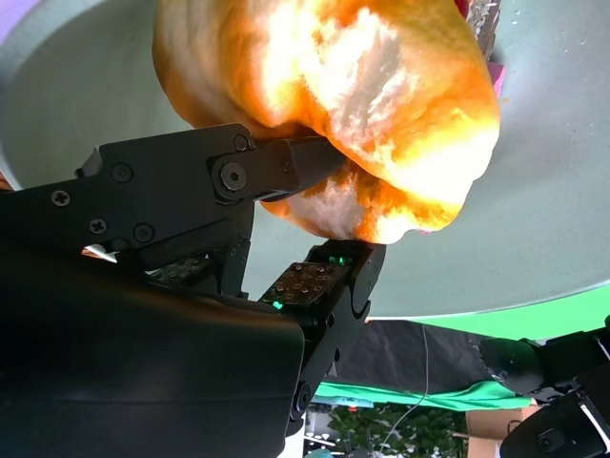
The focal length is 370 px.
Estimate the camera's range to the point at <396, 301>.
Options: 43.6 centimetres | 20.6 centimetres
-> 20.6 centimetres
How far does the camera sit from the point at <505, 110>?
Options: 35.4 centimetres | 16.6 centimetres
-> 16.6 centimetres
How far away does the point at <411, 350> sit from the point where this was shot?
Options: 22.5 centimetres | 10.7 centimetres | 100.0 centimetres | 47.5 centimetres
-> 100.0 centimetres
The point at <550, 127> nearer to the lens than the point at <430, 417>?
Options: Yes | No
-> Yes
Checking: how far is the point at <424, 288> from my camera right now?
Options: 20.1 centimetres | 10.1 centimetres
-> 20.1 centimetres
Tell me the distance between the camera and the point at <111, 362>.
Options: 6.5 centimetres | 13.0 centimetres
-> 6.5 centimetres
